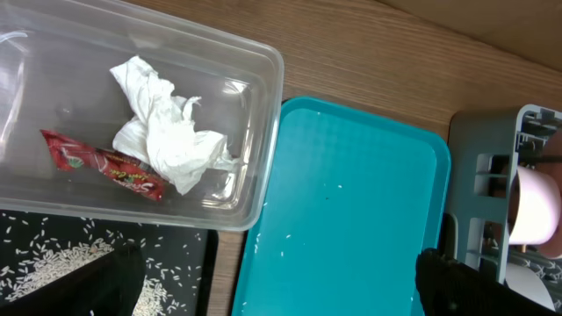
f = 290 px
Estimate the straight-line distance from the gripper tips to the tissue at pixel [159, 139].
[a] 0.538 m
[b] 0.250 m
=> [b] 0.250 m
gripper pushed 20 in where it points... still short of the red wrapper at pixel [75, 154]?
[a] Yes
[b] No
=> [b] No
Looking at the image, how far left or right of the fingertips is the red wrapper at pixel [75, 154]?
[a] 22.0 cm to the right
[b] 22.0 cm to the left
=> [b] 22.0 cm to the left
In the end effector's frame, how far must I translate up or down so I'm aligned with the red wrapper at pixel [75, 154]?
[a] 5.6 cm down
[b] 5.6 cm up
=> [a] 5.6 cm down
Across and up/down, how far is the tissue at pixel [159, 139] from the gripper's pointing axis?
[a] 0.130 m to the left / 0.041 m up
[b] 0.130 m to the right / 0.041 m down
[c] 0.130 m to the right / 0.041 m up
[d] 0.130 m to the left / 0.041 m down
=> [d] 0.130 m to the left / 0.041 m down
